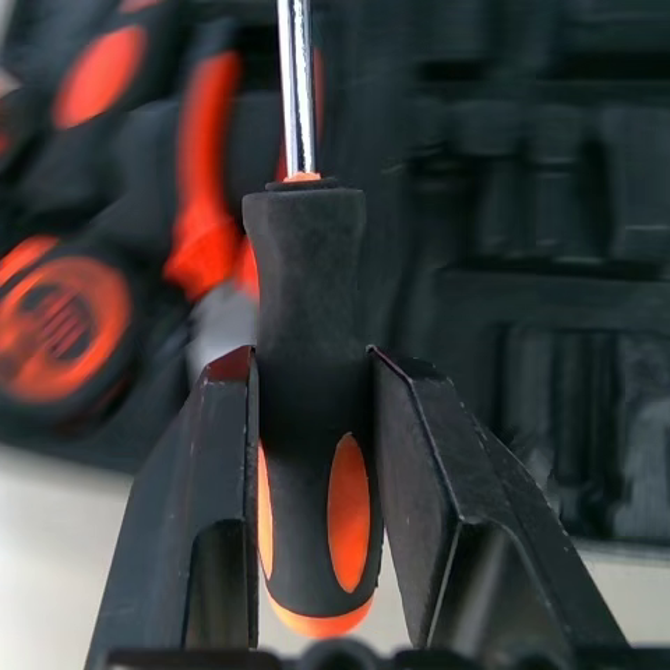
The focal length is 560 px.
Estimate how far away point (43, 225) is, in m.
0.188
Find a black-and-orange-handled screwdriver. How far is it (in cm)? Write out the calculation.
Location: (318, 501)
Endpoints: (259, 320), (357, 315)
Apparent span = √((357 - 259)² + (320 - 315)²) = 98 px
Physical span ≈ 1.6 cm
Depth = focal length × physical span / apparent span = 560 × 1.6 / 98 = 9.1 cm
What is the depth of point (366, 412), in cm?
9.1
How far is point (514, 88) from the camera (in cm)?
15.8
